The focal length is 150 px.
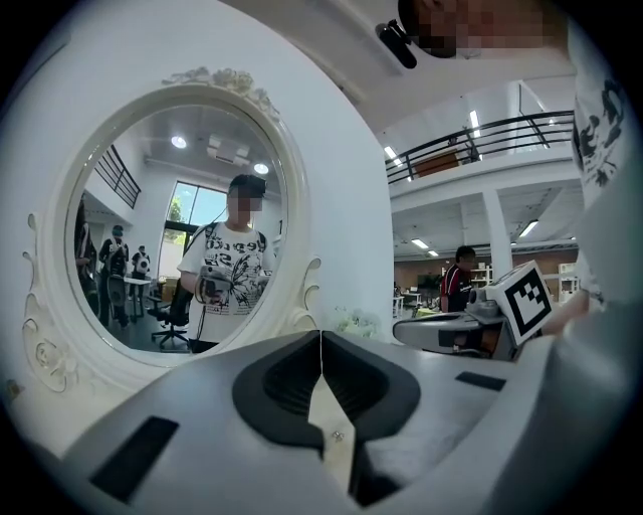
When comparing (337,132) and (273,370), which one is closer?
(273,370)

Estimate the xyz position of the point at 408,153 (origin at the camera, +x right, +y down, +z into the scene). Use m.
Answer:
(1.815, -2.186, 2.561)

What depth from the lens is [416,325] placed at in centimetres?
15.3

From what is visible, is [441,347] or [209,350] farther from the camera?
[209,350]

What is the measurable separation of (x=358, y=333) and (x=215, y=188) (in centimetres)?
43.8

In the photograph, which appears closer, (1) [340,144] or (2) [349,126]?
(1) [340,144]

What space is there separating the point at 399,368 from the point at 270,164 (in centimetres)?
40.6

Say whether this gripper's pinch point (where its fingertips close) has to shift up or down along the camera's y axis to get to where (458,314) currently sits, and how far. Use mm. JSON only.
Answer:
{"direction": "down", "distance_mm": 23}

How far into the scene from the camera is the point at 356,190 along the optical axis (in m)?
0.563

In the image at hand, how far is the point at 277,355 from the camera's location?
0.234 ft

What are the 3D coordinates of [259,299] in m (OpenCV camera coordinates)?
(-0.119, 0.080, 0.274)

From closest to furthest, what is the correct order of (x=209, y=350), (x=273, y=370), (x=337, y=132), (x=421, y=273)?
(x=273, y=370), (x=209, y=350), (x=337, y=132), (x=421, y=273)

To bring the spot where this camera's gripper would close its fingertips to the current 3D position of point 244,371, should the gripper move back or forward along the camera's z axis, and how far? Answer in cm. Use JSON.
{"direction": "back", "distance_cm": 5.5}

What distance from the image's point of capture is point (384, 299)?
0.682 m

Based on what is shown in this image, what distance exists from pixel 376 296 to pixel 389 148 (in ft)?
14.567

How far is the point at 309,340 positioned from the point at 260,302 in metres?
0.211

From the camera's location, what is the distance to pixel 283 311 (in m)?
0.283

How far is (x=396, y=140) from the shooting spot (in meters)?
3.193

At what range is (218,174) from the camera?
0.257 meters

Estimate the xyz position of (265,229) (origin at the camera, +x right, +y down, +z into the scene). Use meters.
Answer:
(-0.118, -0.058, 0.306)

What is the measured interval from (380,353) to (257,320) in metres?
0.246

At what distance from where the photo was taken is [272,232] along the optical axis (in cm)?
31.2

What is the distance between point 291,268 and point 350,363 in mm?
246

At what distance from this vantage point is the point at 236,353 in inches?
2.76

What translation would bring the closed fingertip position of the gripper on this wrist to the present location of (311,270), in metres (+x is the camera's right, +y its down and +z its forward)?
(-0.030, -0.025, 0.228)

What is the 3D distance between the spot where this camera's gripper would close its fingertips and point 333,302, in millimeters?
321

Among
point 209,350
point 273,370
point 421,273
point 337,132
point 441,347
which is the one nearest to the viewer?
point 273,370
